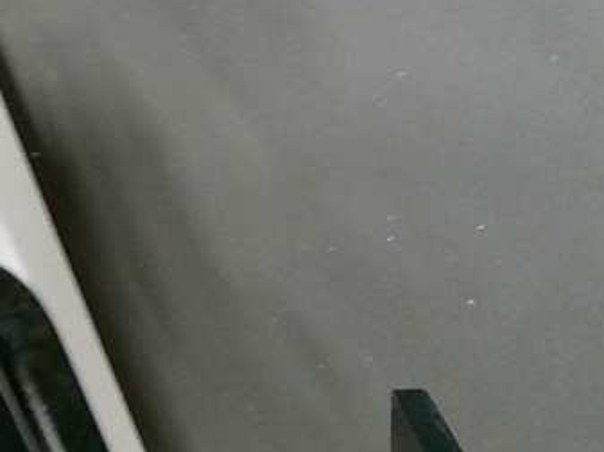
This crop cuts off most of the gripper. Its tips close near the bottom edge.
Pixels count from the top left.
**Question:** Is the gripper more to the left than the handle at (22, 427) is?
**Answer:** no

**Question:** In the wrist camera, up or down from the end effector centerline, how far is the handle at (22, 427)? Answer in a sentence.
**Answer:** Offset is 0.011 meters up.

**Question:** Range to the handle at (22, 427)? Answer in a sentence.
**Answer:** Its depth is about 0.144 meters.

